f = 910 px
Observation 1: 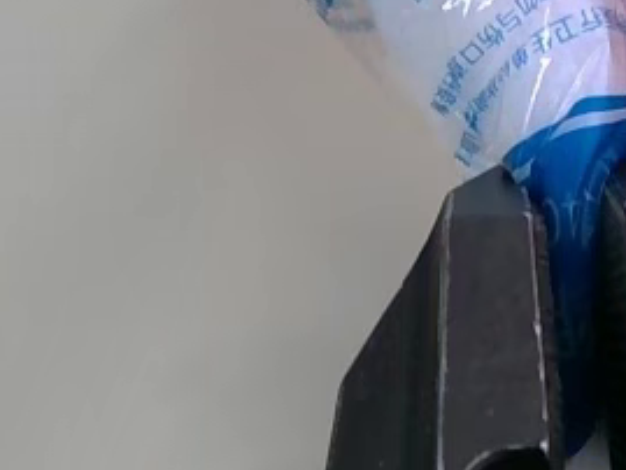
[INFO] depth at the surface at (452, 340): 7 centimetres
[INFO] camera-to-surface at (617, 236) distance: 8 centimetres
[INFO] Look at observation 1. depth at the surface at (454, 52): 9 centimetres
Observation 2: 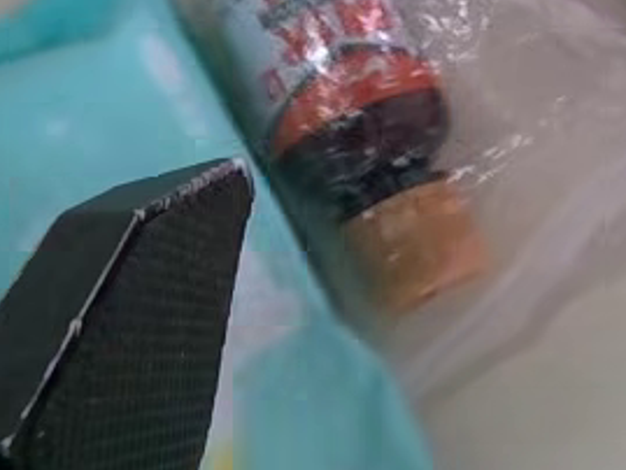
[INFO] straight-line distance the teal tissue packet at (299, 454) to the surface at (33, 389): 6 centimetres
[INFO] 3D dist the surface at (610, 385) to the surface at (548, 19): 6 centimetres
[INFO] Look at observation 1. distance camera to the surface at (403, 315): 7 centimetres
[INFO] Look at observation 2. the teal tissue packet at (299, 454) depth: 12 centimetres
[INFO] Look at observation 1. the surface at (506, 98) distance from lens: 9 centimetres
